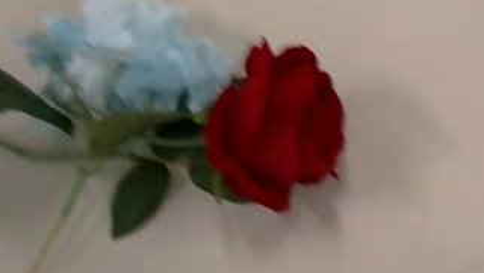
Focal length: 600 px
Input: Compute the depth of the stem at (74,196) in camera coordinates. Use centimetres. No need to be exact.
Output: 41
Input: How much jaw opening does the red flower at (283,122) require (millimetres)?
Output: 78
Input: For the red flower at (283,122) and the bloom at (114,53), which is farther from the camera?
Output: bloom
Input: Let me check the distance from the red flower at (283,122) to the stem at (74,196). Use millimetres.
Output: 187
